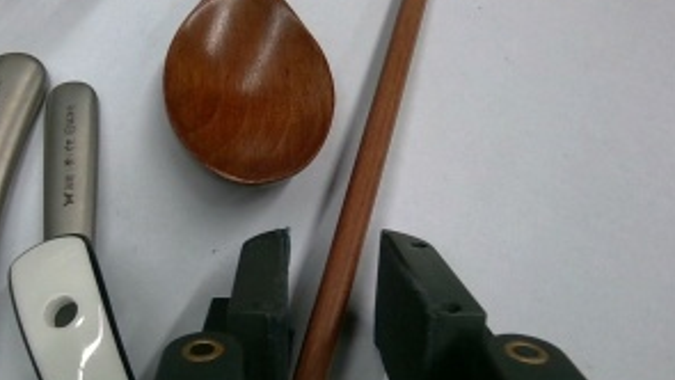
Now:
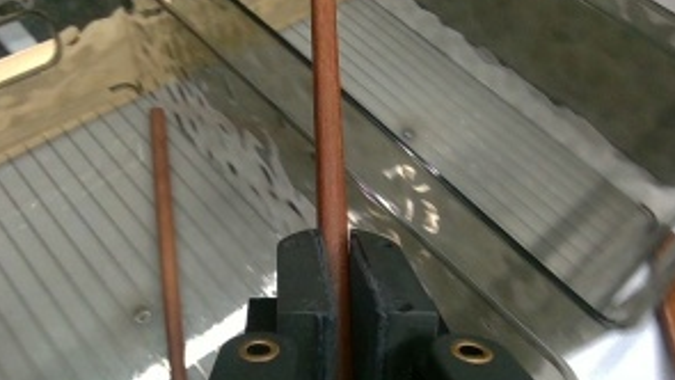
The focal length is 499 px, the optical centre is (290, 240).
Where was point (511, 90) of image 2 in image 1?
out of view
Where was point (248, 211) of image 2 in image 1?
out of view
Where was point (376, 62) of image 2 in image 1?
out of view
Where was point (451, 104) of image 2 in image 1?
out of view
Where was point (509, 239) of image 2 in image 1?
out of view
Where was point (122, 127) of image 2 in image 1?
out of view
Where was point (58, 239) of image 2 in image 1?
out of view
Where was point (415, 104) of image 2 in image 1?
out of view
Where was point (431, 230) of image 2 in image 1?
out of view
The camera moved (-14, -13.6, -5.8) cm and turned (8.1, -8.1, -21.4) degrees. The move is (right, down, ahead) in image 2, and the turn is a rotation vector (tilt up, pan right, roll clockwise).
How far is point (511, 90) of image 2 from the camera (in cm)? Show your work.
Match in image 1: out of view, so can't triangulate
Depth by eye ≈ 31.0 cm
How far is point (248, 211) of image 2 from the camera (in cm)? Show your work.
Match in image 1: out of view, so can't triangulate
Depth by eye ≈ 24.8 cm
